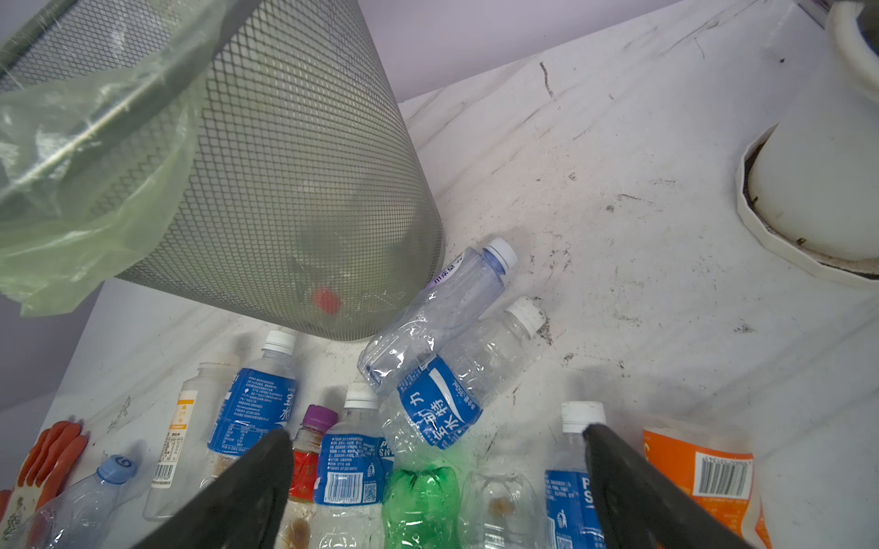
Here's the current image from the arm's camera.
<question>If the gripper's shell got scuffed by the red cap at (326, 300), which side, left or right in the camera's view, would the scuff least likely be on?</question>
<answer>Right</answer>
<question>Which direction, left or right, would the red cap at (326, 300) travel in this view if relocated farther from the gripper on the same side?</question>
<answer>Left</answer>
